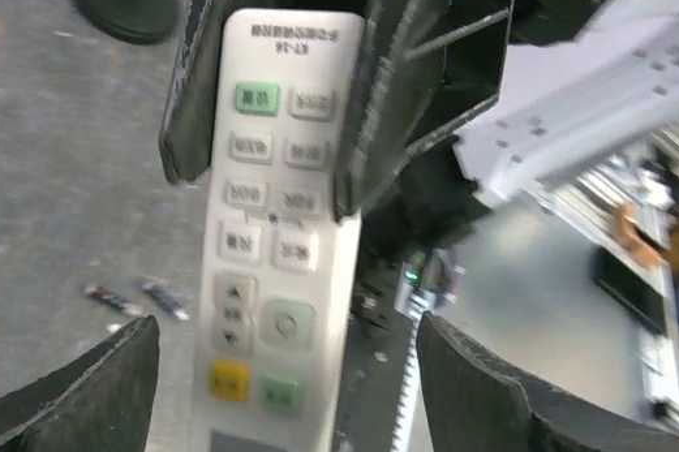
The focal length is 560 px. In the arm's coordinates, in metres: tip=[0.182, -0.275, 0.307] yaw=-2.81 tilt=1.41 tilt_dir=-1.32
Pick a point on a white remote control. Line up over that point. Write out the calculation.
White remote control: at (276, 282)
Spot straight below the gripper: (288, 329)
Error right in the image ≈ -0.013 m
Error up in the image ≈ 0.002 m
Image right, in the arm's axes = (cos(yaw), sin(yaw)) = (cos(-2.81), sin(-2.81)) = (-0.946, -0.326)
Image up, in the arm's axes = (-sin(yaw), cos(yaw)) = (0.326, -0.946)
Move = error right × image right + error up × image up = -0.013 × (-0.946, -0.326) + 0.002 × (0.326, -0.946) = (0.013, 0.002) m
Target = tip + move = (0.182, -0.275) + (0.013, 0.002) = (0.195, -0.273) m
Distance to move = √(0.013² + 0.002²) = 0.013 m
Lined up to begin with (within 0.02 m)? 0.013 < 0.02, so yes
